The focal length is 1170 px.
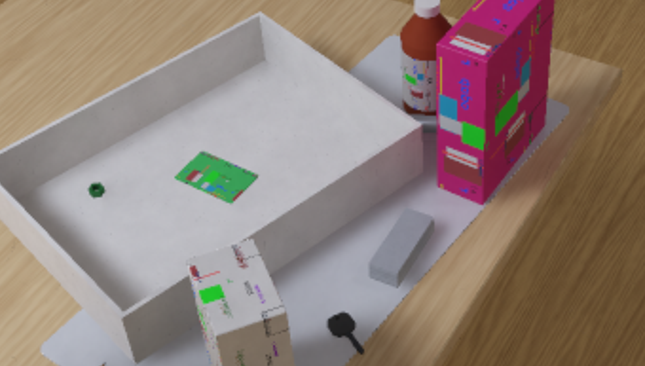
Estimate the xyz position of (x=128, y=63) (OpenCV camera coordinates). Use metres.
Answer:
(-0.256, -0.158, 1.559)

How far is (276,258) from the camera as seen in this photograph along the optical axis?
1.267 meters

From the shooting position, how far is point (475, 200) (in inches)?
52.13

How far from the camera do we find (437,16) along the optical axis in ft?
4.435

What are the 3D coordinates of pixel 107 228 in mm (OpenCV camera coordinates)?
(-242, 51, 1339)

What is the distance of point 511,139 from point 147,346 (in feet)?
1.520

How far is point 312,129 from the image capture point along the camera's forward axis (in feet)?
4.697

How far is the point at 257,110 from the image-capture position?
1.464m

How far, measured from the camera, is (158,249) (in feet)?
4.299

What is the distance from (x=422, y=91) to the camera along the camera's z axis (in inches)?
55.22

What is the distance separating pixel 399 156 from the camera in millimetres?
1320

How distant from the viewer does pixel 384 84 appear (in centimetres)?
148.8

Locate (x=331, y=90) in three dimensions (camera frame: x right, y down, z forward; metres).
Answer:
(0.011, -0.114, 1.435)
